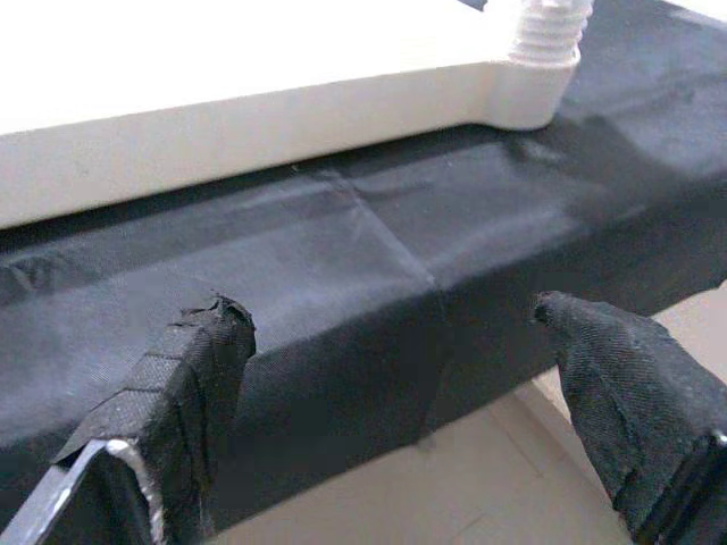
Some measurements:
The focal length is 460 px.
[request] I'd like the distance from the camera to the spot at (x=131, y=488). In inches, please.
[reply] ~2.4 in.
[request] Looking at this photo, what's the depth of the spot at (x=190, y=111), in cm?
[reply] ~19.0 cm.
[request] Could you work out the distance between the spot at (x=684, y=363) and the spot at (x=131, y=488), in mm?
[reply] ~85 mm.
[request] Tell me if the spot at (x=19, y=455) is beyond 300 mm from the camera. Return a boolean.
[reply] False
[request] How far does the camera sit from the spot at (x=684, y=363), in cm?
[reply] ~7.3 cm.
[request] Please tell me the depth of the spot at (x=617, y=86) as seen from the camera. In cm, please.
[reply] ~33.6 cm.
